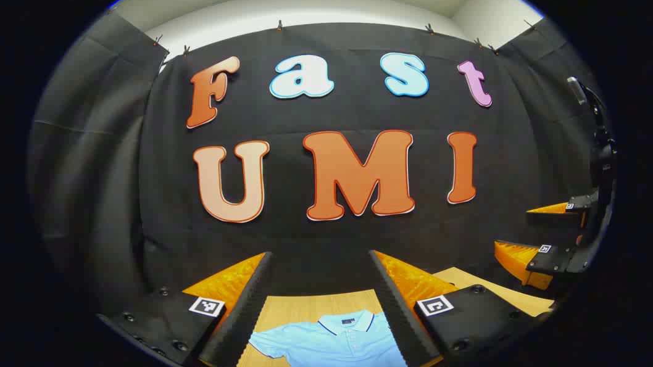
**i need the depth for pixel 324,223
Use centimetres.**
around 65.9 cm

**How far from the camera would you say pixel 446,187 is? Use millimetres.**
around 650 mm

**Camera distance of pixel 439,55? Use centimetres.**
around 64.1 cm

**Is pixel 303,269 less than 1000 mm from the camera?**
yes

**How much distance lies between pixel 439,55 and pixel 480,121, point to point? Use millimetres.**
around 410 mm

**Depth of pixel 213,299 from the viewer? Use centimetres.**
around 7.4 cm

